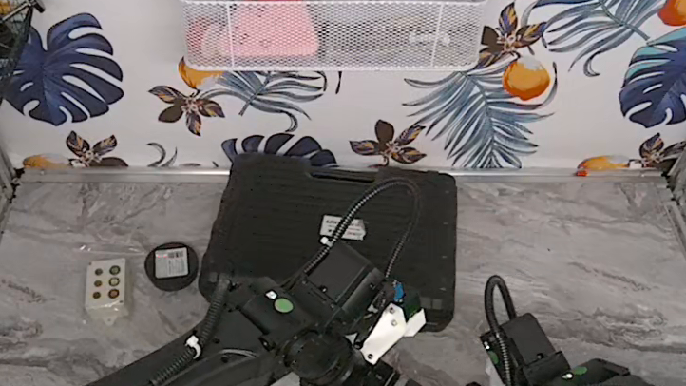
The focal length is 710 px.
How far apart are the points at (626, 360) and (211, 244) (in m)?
0.625
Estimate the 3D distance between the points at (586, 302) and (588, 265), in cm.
7.8
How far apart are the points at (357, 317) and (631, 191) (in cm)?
78.0
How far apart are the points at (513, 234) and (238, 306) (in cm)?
70.6
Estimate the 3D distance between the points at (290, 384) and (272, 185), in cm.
33.0
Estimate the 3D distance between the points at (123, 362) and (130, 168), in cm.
42.4
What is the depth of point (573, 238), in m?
1.164
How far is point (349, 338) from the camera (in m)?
0.707
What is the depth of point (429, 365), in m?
1.007
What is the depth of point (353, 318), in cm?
66.5
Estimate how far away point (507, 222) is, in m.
1.188
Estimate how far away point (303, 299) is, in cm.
64.4
